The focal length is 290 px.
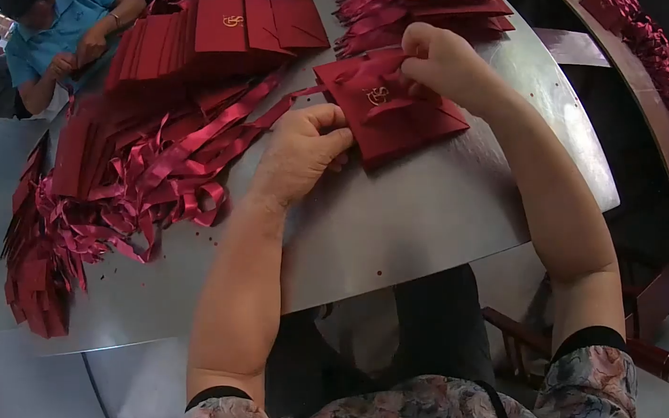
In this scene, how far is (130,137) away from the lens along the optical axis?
0.348 metres

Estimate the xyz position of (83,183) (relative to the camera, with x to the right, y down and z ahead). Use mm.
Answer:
(-431, -66, 366)

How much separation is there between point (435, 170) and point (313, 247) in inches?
6.54

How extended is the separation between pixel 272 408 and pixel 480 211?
66.8cm

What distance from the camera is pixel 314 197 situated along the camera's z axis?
0.350 metres

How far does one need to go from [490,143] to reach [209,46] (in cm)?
36.4

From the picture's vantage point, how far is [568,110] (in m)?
0.291

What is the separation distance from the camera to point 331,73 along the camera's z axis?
1.015 ft

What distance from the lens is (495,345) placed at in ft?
2.754

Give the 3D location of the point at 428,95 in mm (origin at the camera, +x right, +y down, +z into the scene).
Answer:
(107, -132, 304)

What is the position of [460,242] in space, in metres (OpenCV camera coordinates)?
(0.144, 0.034, 0.309)

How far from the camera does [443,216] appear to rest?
31.4 cm

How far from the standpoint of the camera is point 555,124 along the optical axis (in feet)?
0.973

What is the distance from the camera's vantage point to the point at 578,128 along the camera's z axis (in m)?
0.289

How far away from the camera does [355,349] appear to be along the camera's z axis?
0.929 m
